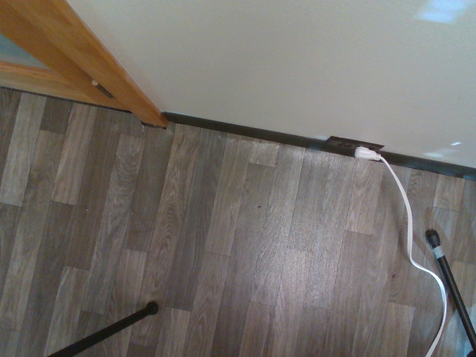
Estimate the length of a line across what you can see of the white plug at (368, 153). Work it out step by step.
Physical span: about 7.3 cm
Endpoints: (354, 151), (380, 155)
Apparent span = sqrt((380 - 354)^2 + (155 - 151)^2) = 26 px
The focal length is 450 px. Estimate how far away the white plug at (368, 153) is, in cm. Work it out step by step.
Depth = focal length * physical span / apparent span = 450 * 7.3 / 26 = 126.3 cm
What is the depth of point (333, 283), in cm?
128.8
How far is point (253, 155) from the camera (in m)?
1.308
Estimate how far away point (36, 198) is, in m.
1.311
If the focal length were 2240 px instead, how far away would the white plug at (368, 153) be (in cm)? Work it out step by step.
Depth = focal length * physical span / apparent span = 2240 * 7.3 / 26 = 628.9 cm
